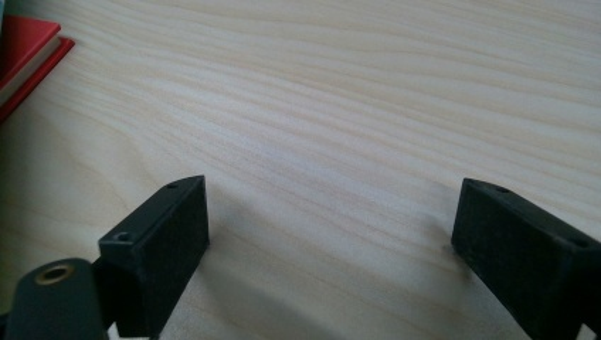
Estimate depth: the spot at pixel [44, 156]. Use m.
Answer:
0.115
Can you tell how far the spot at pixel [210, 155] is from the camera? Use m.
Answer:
0.115
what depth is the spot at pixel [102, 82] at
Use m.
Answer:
0.134
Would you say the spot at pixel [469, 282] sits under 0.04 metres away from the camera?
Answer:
no
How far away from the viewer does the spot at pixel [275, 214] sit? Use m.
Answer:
0.104
